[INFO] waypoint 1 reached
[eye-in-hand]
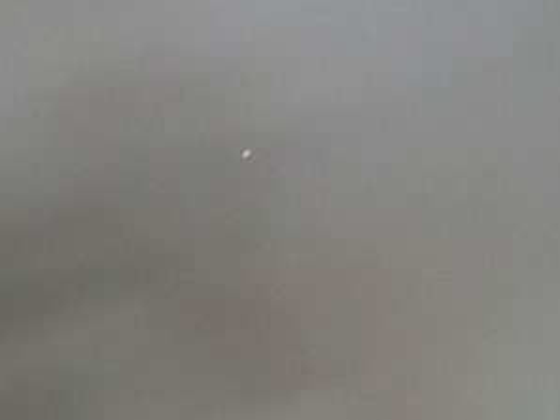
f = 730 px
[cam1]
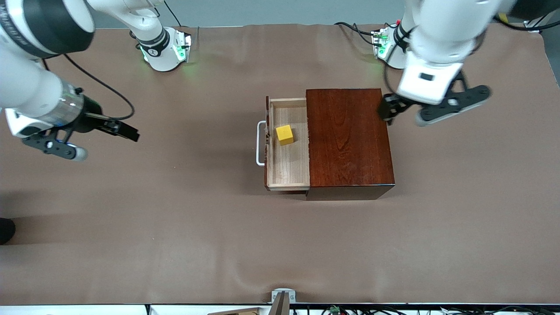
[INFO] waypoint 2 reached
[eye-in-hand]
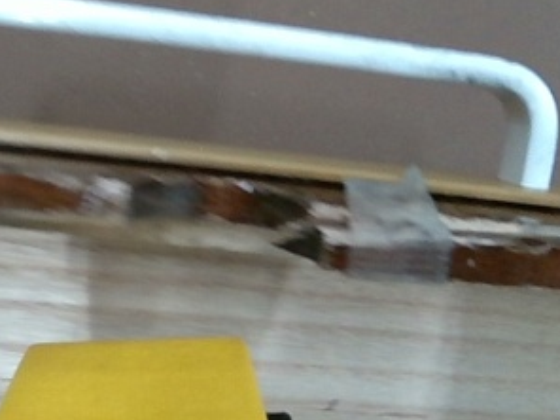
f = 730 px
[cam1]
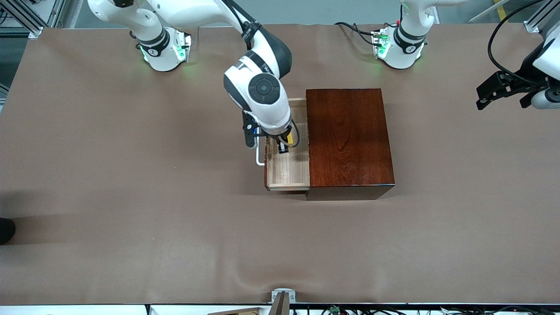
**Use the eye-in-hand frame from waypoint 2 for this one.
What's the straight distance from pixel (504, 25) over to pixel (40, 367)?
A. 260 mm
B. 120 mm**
A.

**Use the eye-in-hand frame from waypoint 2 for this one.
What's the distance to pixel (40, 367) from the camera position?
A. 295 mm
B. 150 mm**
B.

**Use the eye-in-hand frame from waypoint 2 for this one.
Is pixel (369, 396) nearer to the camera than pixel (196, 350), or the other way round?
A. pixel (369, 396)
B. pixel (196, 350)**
B.

